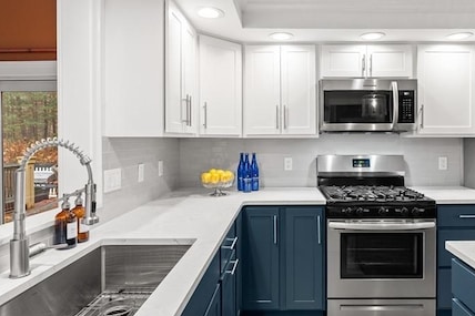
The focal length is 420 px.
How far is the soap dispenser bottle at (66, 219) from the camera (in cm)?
167.5
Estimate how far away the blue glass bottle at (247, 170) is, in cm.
348.3
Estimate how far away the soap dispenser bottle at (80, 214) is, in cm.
175.9
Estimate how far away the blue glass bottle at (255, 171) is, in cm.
350.4
